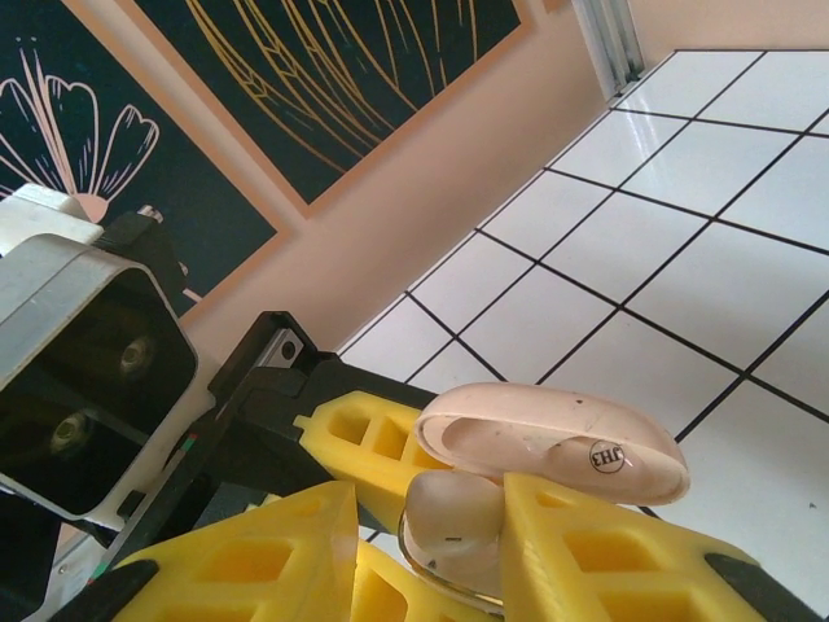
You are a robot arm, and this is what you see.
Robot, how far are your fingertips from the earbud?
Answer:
1.0 cm
